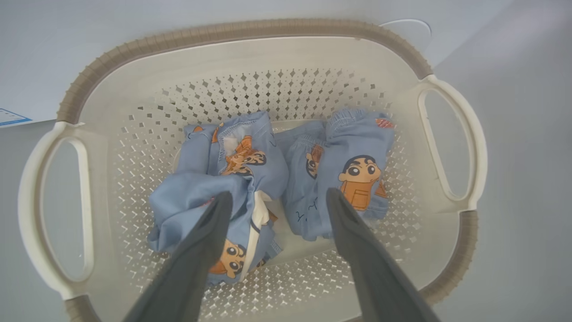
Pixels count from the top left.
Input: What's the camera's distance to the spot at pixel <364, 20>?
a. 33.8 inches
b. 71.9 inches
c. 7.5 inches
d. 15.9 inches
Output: c.
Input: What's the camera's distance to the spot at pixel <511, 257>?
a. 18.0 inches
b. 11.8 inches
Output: b.
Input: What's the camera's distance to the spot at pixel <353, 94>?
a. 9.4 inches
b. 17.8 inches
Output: a.
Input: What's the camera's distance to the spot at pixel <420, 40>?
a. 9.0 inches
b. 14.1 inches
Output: a.
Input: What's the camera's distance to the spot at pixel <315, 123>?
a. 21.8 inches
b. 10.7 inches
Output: b.
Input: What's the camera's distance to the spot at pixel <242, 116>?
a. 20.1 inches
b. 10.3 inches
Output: b.
